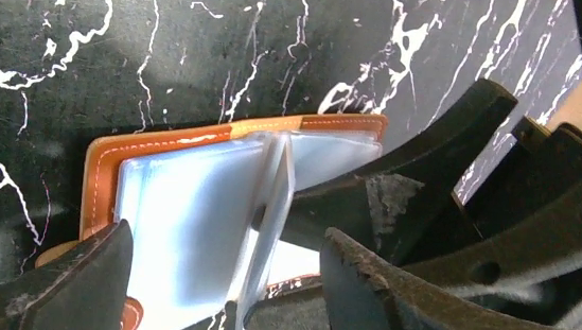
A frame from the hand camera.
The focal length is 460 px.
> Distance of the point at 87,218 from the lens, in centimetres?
14.8
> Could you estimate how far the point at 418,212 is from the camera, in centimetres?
21.6
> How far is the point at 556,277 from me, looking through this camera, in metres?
0.144
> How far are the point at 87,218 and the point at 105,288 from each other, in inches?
1.7
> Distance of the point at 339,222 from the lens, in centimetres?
21.6
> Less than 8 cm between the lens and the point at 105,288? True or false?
False
